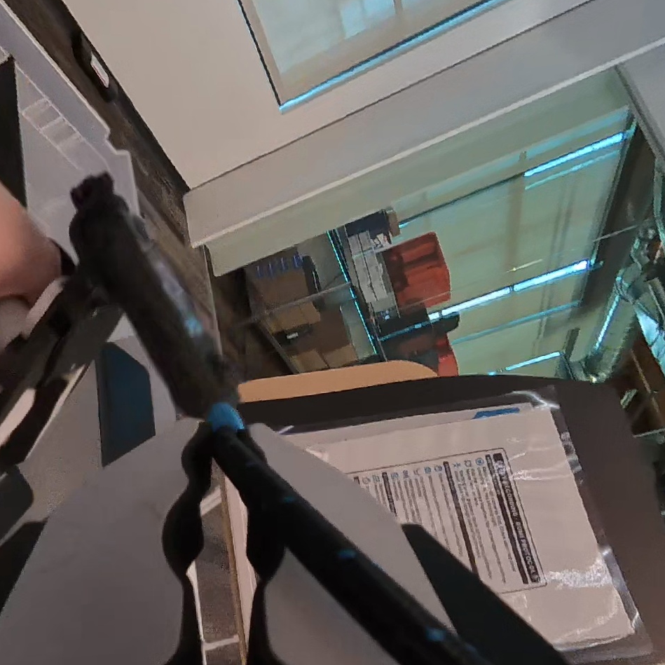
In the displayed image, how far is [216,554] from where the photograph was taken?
2.193 m

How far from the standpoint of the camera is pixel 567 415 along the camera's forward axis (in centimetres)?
63.4

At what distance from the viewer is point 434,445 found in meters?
0.545

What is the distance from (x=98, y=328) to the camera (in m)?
0.290

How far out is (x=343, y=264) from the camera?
4031 mm

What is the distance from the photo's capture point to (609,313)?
5.383m

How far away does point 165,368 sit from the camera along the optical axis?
27.0 cm
